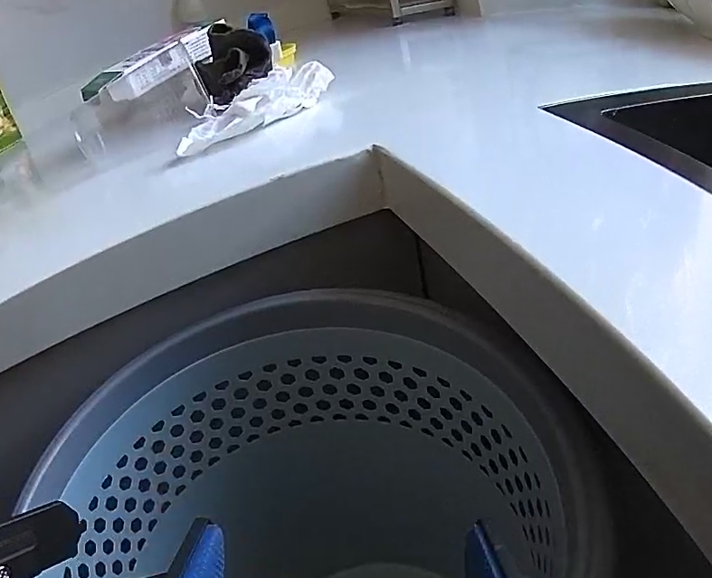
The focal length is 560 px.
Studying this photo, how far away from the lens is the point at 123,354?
290mm

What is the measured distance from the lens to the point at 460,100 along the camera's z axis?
12.49 inches

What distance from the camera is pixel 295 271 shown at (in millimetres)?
304

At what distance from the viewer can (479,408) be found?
25.6cm

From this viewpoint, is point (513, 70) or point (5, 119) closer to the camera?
point (513, 70)

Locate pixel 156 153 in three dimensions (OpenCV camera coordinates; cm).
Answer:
(-13.7, -10.0, 36.7)

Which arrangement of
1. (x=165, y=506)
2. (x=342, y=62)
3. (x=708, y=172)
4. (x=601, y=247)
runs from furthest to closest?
(x=342, y=62) → (x=165, y=506) → (x=708, y=172) → (x=601, y=247)

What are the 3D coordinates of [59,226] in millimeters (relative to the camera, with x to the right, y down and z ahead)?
(-176, -45, 302)

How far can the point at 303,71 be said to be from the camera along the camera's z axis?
36.3 centimetres

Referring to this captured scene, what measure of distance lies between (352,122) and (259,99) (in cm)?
6.8

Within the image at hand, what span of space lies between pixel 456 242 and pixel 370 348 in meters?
0.087

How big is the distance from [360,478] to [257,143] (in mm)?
225

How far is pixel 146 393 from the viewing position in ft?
0.947

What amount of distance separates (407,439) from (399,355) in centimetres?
6.5

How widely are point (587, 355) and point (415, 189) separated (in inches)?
4.70

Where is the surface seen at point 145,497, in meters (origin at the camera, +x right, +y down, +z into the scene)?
(-0.125, 0.119, 0.295)

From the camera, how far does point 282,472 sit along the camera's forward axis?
0.353 meters

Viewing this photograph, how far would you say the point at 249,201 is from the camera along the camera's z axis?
269mm

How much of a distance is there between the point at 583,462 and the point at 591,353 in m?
0.051

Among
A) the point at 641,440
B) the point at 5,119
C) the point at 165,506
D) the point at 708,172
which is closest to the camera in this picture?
the point at 641,440

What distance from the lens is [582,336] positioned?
6.16 inches

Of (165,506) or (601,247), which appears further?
(165,506)

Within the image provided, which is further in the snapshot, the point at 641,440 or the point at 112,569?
the point at 112,569
